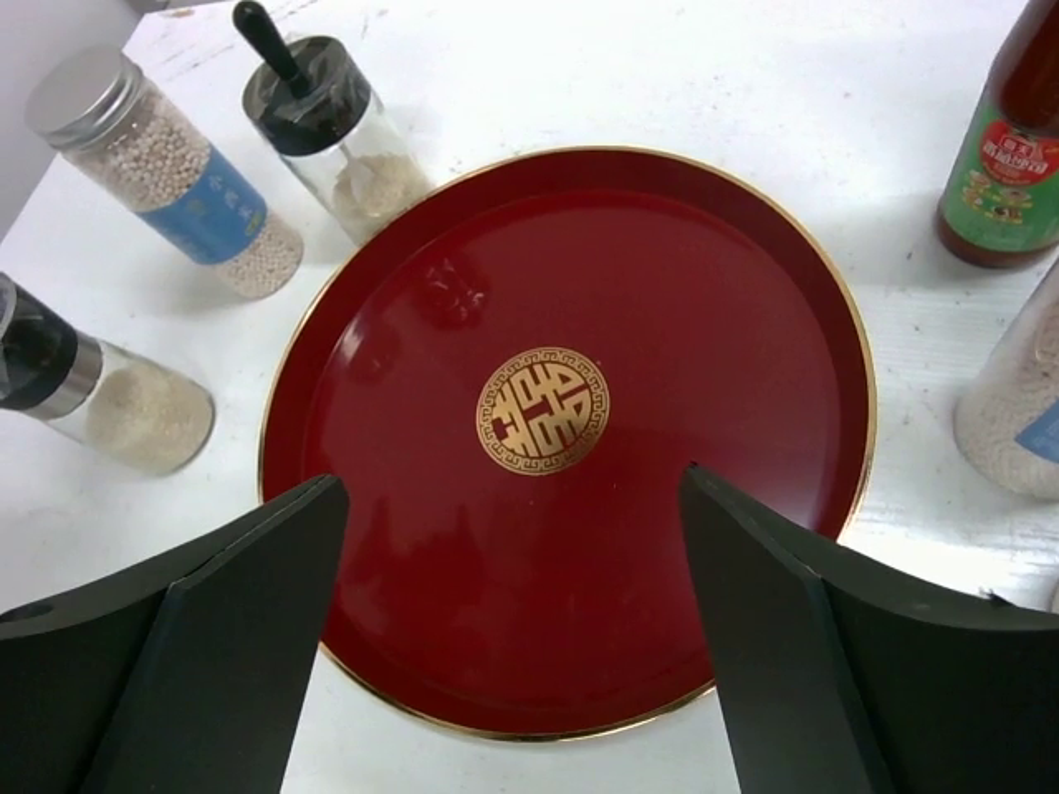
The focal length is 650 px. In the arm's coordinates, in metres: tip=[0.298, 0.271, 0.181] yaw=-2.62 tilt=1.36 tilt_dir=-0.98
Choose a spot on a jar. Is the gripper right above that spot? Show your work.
Jar: pixel (96, 111)
Going straight down, the gripper lands at: (632, 604)
Error right in the picture ≈ -0.210 m
Error up in the picture ≈ 0.213 m
Picture right, in the arm's axes = (cos(yaw), sin(yaw)) = (cos(-2.62), sin(-2.62)) = (-0.867, -0.498)
Picture up, in the arm's axes = (-sin(yaw), cos(yaw)) = (0.498, -0.867)
Move = error right * picture right + error up * picture up = -0.210 * (-0.867, -0.498) + 0.213 * (0.498, -0.867) = (0.288, -0.080) m
Goal = tip + move = (0.298, 0.271) + (0.288, -0.080) = (0.586, 0.191) m
Length of the move = sqrt(0.288^2 + (-0.080)^2) = 0.299 m
Lined up (within 0.02 m)? 0.299 >= 0.02, so no
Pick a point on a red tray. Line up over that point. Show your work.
Red tray: pixel (586, 321)
Going straight down, the gripper lands at: (632, 604)
Error right in the picture ≈ -0.011 m
Error up in the picture ≈ 0.145 m
Picture right, in the arm's axes = (cos(yaw), sin(yaw)) = (cos(-2.62), sin(-2.62)) = (-0.867, -0.498)
Picture up, in the arm's axes = (-sin(yaw), cos(yaw)) = (0.498, -0.867)
Move = error right * picture right + error up * picture up = -0.011 * (-0.867, -0.498) + 0.145 * (0.498, -0.867) = (0.082, -0.120) m
Goal = tip + move = (0.298, 0.271) + (0.082, -0.120) = (0.380, 0.151) m
Length of the move = sqrt(0.082^2 + (-0.120)^2) = 0.145 m
Lined up before moving (within 0.02 m)? 0.145 >= 0.02, so no
